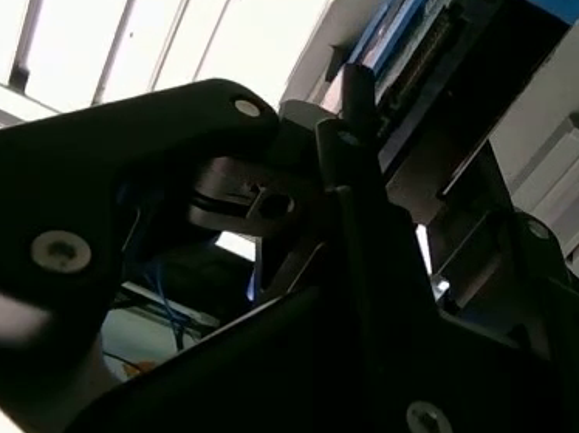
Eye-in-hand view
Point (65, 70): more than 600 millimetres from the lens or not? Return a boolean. False
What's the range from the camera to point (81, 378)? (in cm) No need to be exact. 7
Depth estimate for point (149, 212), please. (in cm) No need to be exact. 10
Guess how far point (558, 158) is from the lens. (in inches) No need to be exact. 11
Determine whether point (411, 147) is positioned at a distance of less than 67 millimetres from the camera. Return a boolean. False
